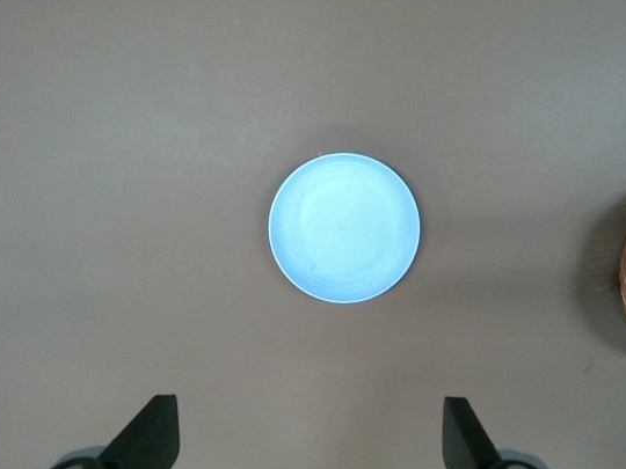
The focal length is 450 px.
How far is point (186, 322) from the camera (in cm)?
64.7
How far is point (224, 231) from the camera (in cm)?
62.0
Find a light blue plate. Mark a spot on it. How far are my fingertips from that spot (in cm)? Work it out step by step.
Where the fingertips would meet: at (310, 423), depth ≈ 16.4 cm
Light blue plate: at (343, 222), depth ≈ 60.7 cm
Ahead = object depth - fingertip depth = 60.7 - 16.4 = 44.3 cm
Right of the fingertips ≈ 1.7 cm
Down from the fingertips ≈ -10.4 cm
Distance = √(ahead² + right² + down²) = √(44.3² + 1.7² + (-10.4)²) = 45.5 cm
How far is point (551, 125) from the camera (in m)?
0.580
